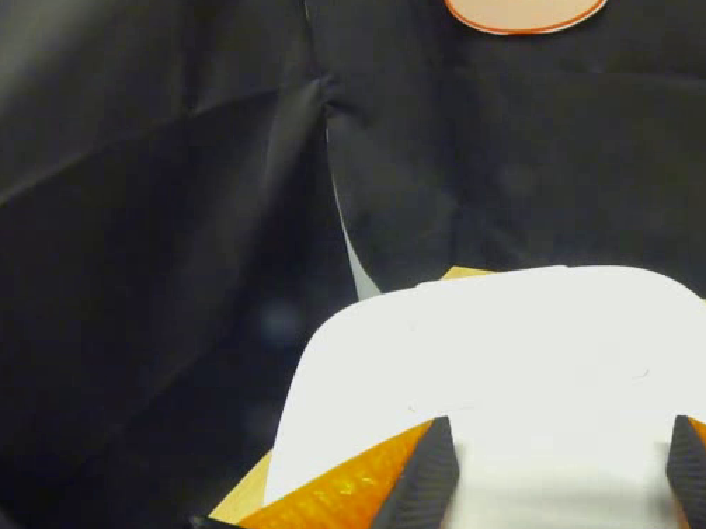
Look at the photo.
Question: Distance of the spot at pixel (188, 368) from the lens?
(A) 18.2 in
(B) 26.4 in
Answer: B

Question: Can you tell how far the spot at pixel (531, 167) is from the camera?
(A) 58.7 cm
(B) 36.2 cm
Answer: A

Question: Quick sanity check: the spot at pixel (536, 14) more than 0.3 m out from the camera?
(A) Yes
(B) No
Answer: A

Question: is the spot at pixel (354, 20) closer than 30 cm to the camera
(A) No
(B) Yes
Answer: A

